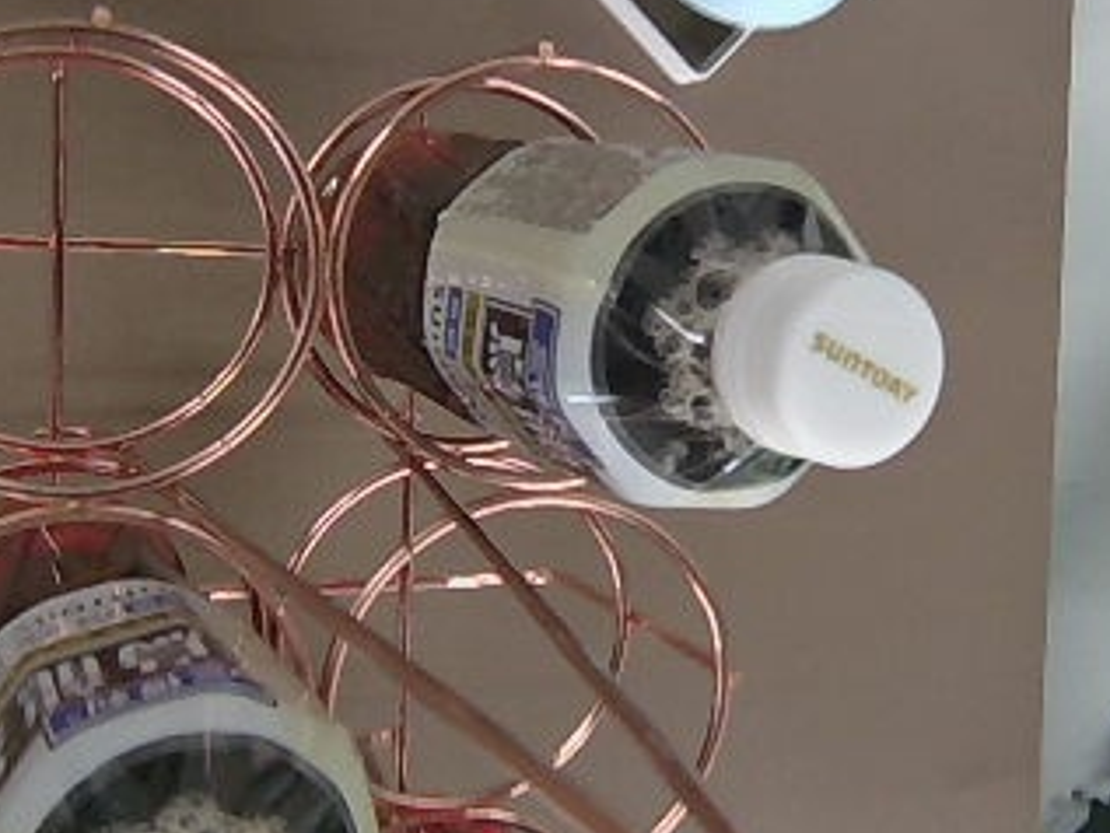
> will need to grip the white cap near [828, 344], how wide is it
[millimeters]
37
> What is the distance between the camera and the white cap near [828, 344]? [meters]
0.254
